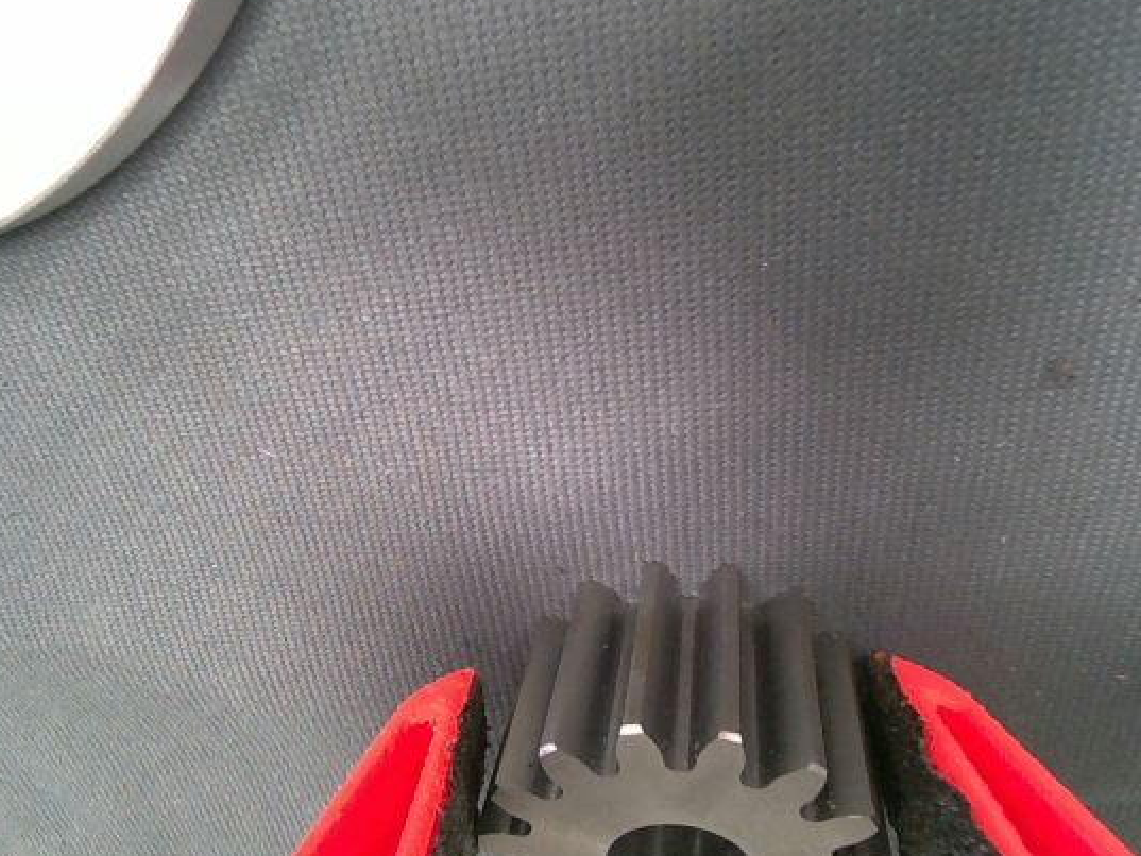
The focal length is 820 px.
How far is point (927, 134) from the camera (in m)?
0.07
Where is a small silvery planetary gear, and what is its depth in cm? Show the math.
Position in the image: (685, 812)
Endpoints: (507, 728), (878, 812)
Apparent size = sqrt((878 - 507)^2 + (812 - 728)^2) = 380 px
Real size ≈ 3.7 cm
Distance from the camera = focal length * real size / apparent size = 820 * 3.7 / 380 = 8.0 cm
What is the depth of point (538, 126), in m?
0.07
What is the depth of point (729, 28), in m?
0.06
